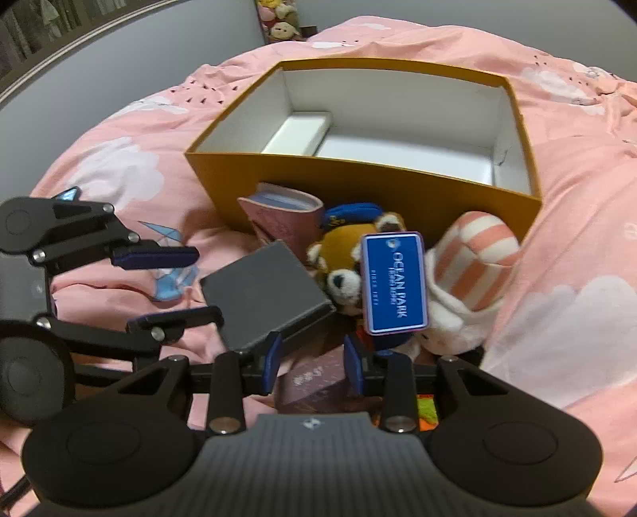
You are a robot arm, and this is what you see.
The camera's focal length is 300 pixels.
estimated depth of the spot at [563, 196]: 18.5 cm.
estimated depth of the spot at [451, 242]: 16.4 cm.
estimated depth of the spot at [243, 121]: 30.5 cm.
estimated depth of the spot at [293, 488]: 3.9 cm.
estimated depth of the spot at [153, 216]: 26.3 cm.
estimated depth of the spot at [472, 321]: 17.0 cm.
